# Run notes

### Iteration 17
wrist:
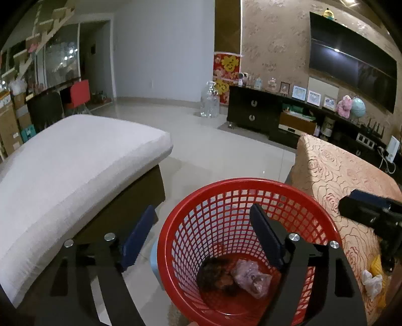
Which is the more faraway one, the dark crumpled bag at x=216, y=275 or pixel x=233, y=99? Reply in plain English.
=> Looks like pixel x=233, y=99.
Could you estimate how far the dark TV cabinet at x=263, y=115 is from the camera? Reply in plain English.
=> Its depth is about 1.27 m.
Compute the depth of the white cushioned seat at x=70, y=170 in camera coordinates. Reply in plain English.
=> Roughly 0.26 m from the viewpoint.

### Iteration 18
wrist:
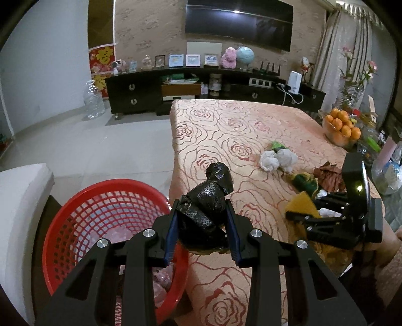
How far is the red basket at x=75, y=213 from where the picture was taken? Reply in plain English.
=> It's 0.18 m away.
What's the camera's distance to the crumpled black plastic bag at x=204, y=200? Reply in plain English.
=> 0.10 m from the camera.
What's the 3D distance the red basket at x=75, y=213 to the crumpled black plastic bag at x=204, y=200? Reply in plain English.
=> The distance is about 0.22 m.
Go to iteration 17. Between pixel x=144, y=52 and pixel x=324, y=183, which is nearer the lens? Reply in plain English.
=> Pixel x=324, y=183 is nearer.

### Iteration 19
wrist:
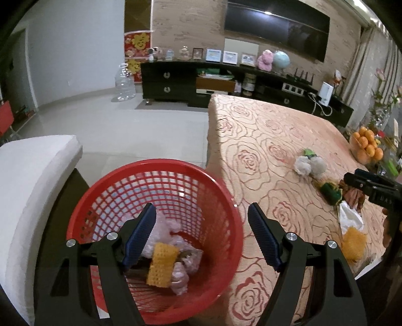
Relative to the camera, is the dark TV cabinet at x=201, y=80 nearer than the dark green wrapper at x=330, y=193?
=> no

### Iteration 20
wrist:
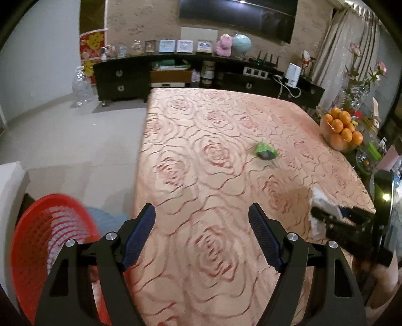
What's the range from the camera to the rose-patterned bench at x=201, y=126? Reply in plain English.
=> It's roughly 0.37 m from the lens.
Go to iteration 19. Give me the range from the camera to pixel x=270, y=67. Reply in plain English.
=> Close to 1.10 m.
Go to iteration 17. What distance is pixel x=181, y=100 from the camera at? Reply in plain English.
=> Its depth is about 2.16 m.
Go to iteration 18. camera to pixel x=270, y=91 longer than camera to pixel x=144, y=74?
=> yes
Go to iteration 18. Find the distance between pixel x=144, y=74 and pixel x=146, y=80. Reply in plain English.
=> approx 0.06 m
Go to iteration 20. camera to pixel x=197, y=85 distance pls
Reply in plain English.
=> It's roughly 1.39 m from the lens.
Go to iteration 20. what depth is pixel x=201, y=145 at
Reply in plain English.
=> 0.32 m from the camera.
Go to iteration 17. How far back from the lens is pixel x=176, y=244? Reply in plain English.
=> That's 0.16 m.
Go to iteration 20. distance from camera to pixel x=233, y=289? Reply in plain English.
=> 0.15 m, roughly.
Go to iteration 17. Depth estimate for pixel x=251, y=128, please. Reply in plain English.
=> It's 1.52 m away.
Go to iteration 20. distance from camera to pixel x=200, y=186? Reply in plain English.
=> Around 0.25 m.
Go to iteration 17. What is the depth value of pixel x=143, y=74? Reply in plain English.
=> It's roughly 2.22 m from the lens.
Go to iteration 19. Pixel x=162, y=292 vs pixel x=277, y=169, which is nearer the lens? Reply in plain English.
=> Pixel x=162, y=292 is closer.
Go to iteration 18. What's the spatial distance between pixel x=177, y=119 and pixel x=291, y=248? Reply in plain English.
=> About 0.46 m, straight-line.
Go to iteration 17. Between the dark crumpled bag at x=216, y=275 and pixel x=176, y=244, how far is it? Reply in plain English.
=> The distance is about 0.13 m.
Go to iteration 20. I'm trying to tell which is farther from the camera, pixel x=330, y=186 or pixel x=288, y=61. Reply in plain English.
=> I think pixel x=288, y=61.
